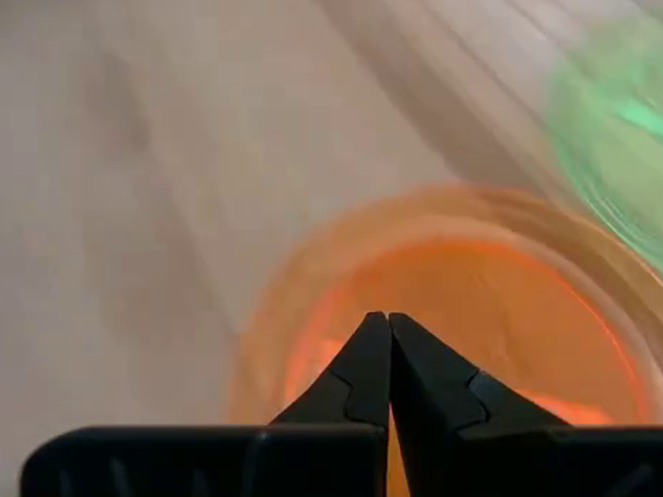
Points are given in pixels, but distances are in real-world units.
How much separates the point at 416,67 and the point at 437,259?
0.348 feet

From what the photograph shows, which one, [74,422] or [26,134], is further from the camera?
[26,134]

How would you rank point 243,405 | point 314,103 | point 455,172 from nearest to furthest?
1. point 243,405
2. point 455,172
3. point 314,103

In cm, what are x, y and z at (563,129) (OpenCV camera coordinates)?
(10.4, -5.3, 20.0)

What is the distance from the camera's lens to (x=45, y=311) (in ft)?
0.604

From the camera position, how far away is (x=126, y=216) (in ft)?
0.661

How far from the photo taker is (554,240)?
17.6cm

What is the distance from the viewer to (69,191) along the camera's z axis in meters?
0.211

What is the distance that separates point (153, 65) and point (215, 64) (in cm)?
3.4

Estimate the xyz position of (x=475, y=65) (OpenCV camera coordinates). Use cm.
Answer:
(7.1, -9.0, 22.2)

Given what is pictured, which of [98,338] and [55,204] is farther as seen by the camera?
[55,204]

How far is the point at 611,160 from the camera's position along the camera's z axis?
0.190 metres

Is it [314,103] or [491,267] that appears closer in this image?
[491,267]

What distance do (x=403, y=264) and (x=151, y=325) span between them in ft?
0.325

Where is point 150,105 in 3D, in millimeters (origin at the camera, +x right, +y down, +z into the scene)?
(-90, -71, 231)

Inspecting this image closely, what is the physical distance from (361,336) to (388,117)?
0.474ft

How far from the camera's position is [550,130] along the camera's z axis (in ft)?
0.657

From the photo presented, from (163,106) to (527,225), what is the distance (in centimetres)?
18.0

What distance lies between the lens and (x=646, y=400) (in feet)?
0.480

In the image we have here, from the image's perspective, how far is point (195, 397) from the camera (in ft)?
0.533

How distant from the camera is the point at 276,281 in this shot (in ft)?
0.591

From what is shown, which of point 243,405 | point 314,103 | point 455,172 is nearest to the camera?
point 243,405

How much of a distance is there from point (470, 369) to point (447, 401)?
0.041 feet
